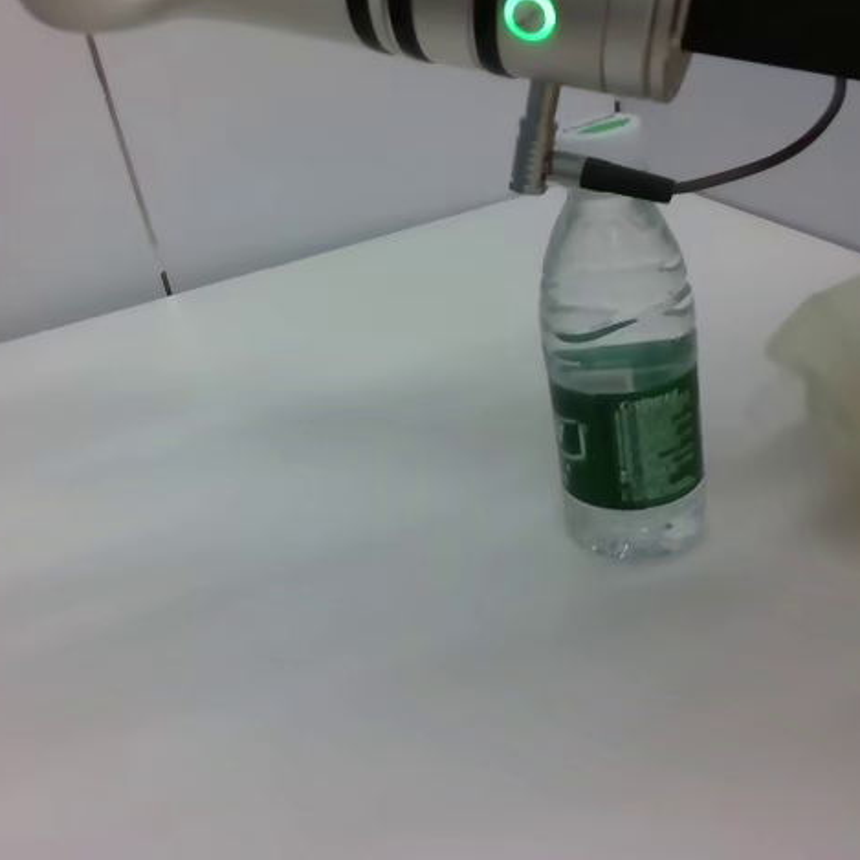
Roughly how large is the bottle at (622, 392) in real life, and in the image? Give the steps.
Real span ≈ 15.1 cm
Edge pixels: (611, 194), (632, 559)
Span in the image = √((632 − 611)² + (559 − 194)²) = 366 px
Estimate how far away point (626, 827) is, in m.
0.346
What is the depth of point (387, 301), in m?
0.786
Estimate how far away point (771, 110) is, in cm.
75.4
